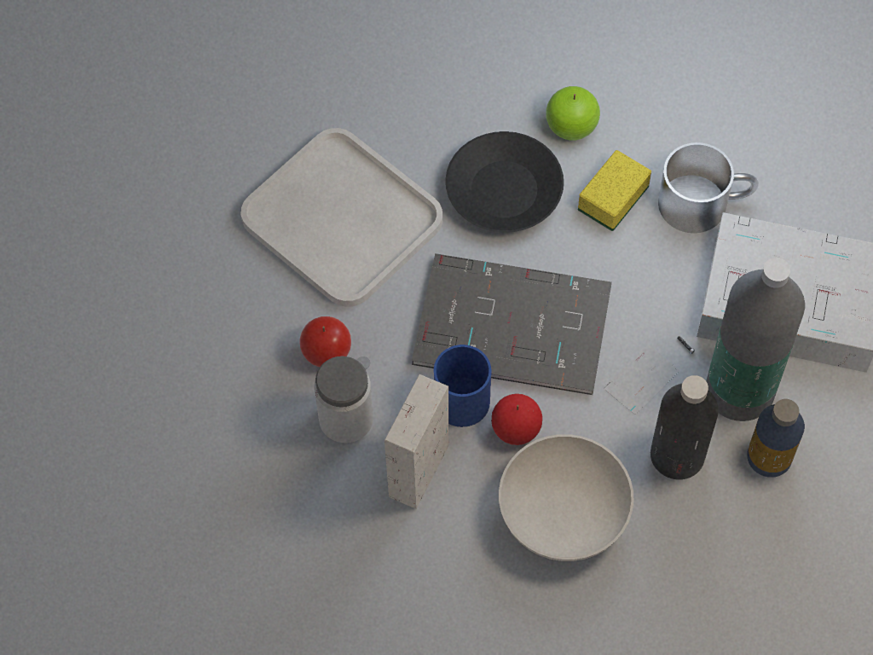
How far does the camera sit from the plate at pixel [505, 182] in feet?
8.4 feet.

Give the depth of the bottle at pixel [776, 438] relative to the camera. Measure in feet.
7.4 feet.

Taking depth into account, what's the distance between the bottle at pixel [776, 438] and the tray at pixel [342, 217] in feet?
2.1 feet.

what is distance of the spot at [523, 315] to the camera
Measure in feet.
8.0 feet.

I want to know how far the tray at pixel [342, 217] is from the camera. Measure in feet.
8.3 feet.

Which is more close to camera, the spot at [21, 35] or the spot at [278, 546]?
The spot at [278, 546].

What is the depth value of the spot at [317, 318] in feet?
7.9 feet.

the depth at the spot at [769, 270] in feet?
7.0 feet.

